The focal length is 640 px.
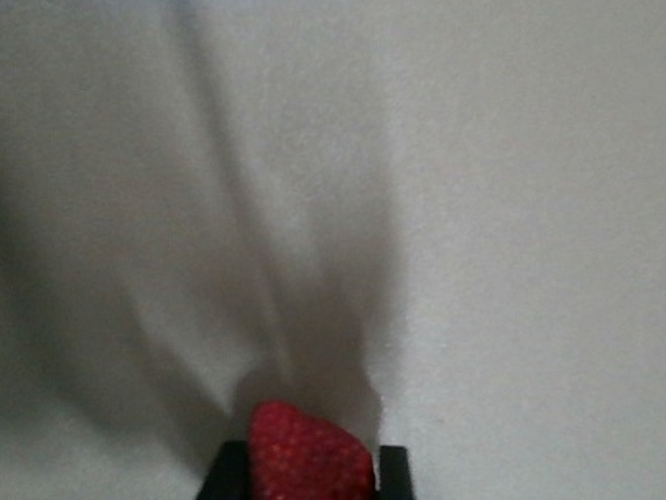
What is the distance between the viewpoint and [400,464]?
5.77 inches

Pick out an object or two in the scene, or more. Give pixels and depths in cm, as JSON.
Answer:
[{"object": "strawberry", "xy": [309, 484], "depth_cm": 13.9}]

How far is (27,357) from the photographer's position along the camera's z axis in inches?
5.37

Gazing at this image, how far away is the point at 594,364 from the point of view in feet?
0.554

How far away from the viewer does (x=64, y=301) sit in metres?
0.134

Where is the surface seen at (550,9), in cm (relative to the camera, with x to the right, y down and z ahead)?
(4.7, -5.2, 13.7)

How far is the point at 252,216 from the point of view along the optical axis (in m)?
0.137

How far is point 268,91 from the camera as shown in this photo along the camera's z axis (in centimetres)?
13.0

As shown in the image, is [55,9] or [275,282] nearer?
[55,9]

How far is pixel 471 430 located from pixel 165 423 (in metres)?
0.078

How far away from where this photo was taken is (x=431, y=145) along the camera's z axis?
14.1 centimetres

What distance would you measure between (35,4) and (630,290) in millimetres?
150

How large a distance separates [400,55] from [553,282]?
0.225ft

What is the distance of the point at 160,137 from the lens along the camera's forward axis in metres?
0.128

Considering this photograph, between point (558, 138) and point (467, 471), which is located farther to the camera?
point (467, 471)

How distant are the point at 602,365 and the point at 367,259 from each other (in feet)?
0.248

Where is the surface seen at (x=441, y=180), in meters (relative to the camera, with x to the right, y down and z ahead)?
(0.025, -0.016, 0.144)

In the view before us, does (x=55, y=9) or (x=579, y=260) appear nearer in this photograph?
(x=55, y=9)
